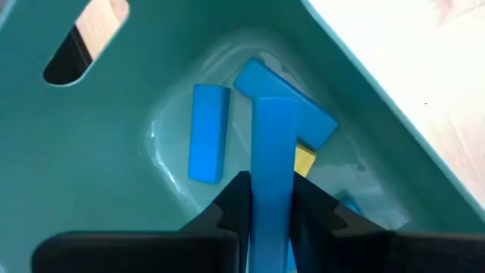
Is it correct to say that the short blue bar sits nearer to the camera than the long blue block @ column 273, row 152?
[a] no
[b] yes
[a]
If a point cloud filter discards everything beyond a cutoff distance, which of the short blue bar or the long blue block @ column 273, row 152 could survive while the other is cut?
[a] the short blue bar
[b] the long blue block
[b]
